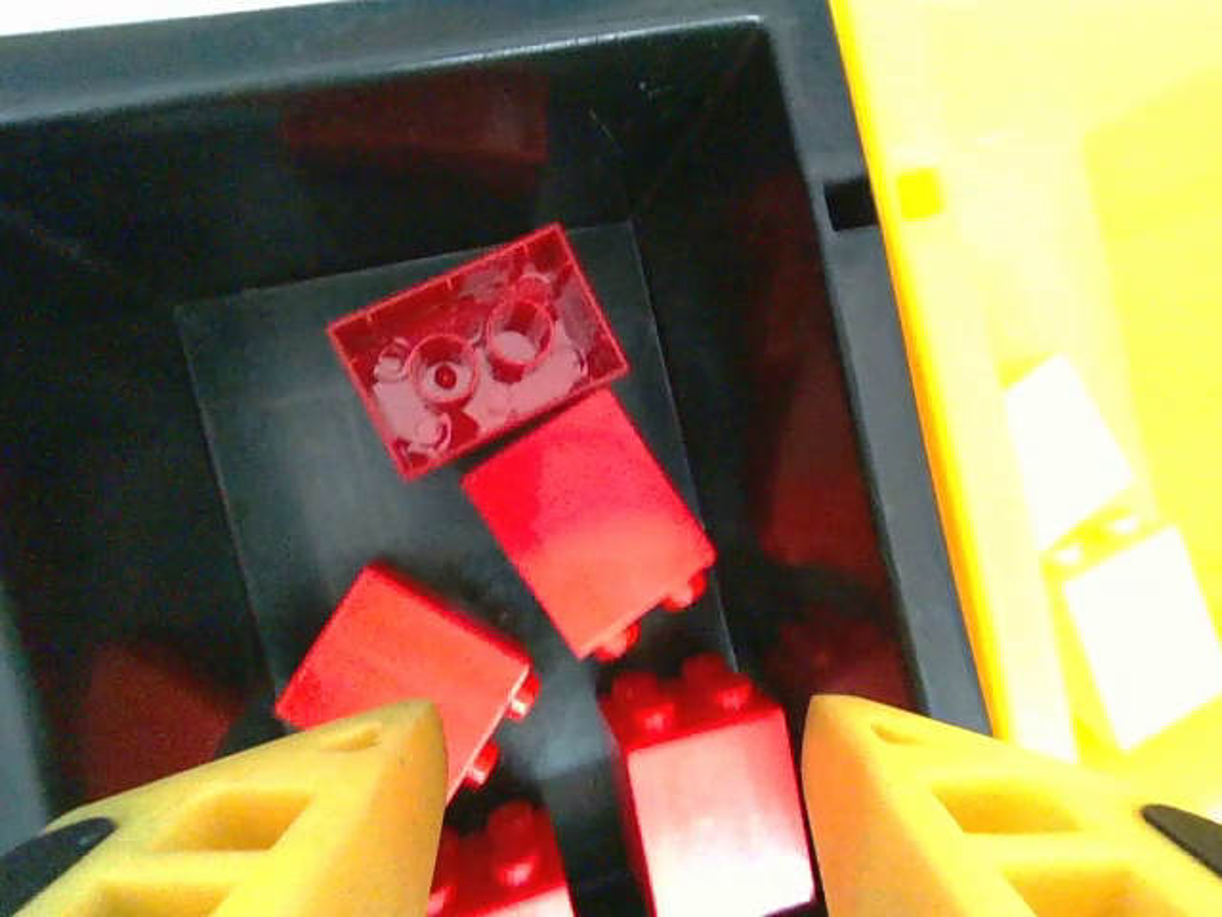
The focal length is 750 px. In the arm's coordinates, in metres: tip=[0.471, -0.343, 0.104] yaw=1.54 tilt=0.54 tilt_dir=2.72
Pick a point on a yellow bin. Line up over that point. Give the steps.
Yellow bin: at (1024, 170)
Spot straight below the gripper: (549, 633)
Gap right in the image ≈ 0.117 m
Gap up in the image ≈ 0.108 m
Image right, in the arm's axes = (cos(yaw), sin(yaw)) = (cos(1.54), sin(1.54)) = (0.031, 1.000)
Image up, in the arm's axes = (-sin(yaw), cos(yaw)) = (-1.000, 0.031)
Move = gap right × image right + gap up × image up = 0.117 × (0.031, 1.000) + 0.108 × (-1.000, 0.031) = (-0.104, 0.120) m
Target = tip + move = (0.471, -0.343) + (-0.104, 0.120) = (0.367, -0.223) m
Length of the move = √((-0.104)² + 0.120²) = 0.159 m
Lined up before the move (within 0.02 m)? 0.159 ≥ 0.02, so no
